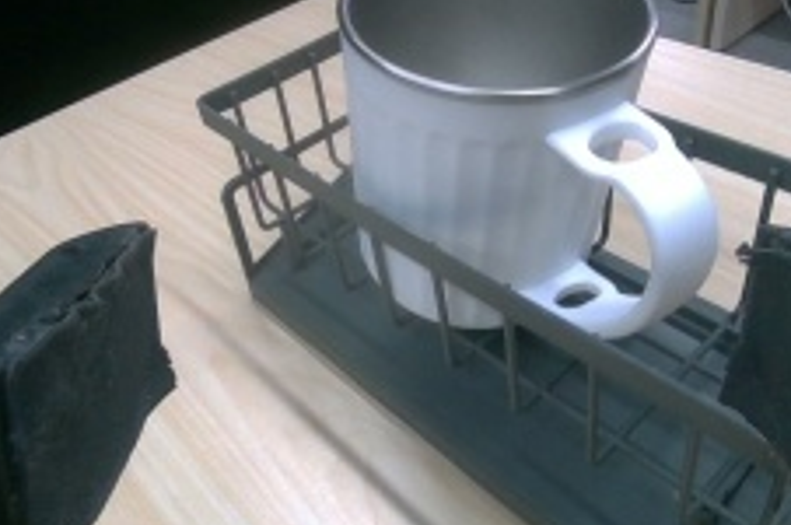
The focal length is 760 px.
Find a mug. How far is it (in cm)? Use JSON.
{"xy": [495, 141], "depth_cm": 18.8}
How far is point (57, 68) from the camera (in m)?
1.03
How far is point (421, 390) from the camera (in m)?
0.28
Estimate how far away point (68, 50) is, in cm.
102.9
